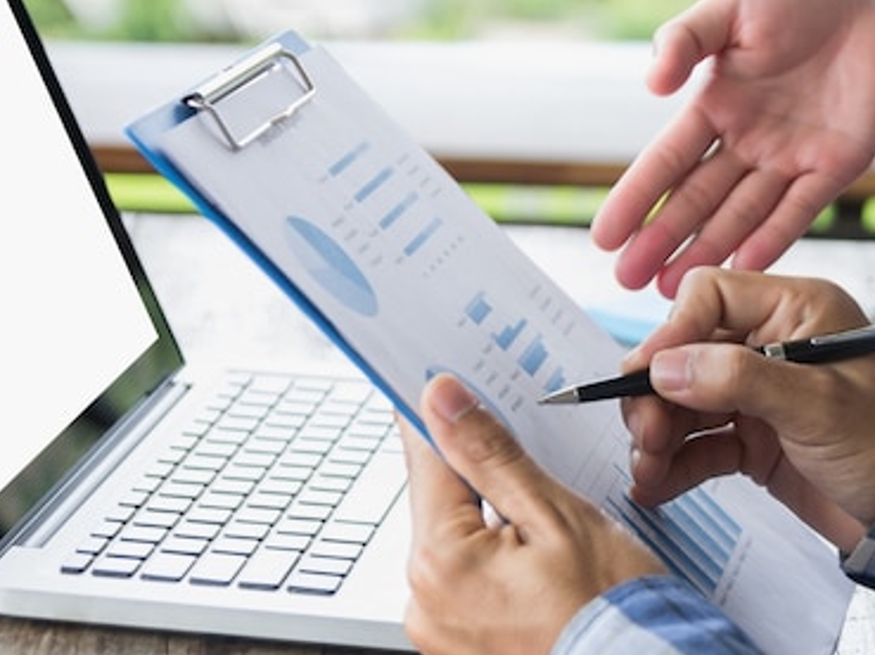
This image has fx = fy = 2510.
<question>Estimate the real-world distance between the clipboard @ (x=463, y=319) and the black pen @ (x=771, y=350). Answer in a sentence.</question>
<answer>The clipboard @ (x=463, y=319) and the black pen @ (x=771, y=350) sit about 11.0 cm from each other.</answer>
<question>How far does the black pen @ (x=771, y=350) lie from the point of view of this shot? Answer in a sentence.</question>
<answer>The picture puts the black pen @ (x=771, y=350) at a depth of 88.8 cm.</answer>
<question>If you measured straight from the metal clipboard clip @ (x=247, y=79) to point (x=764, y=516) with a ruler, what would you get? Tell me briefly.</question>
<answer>Straight-line distance, the metal clipboard clip @ (x=247, y=79) to point (x=764, y=516): 25.2 cm.</answer>
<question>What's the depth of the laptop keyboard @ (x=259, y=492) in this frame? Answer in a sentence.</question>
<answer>The laptop keyboard @ (x=259, y=492) has a depth from the camera of 98.4 cm.</answer>
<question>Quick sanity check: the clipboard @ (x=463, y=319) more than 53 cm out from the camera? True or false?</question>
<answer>true</answer>
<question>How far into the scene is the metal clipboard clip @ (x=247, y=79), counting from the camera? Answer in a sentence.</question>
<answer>The metal clipboard clip @ (x=247, y=79) appears at a camera distance of 86.1 cm.</answer>
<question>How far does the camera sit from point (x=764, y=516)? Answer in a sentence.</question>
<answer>The picture puts point (x=764, y=516) at a depth of 94.4 cm.</answer>
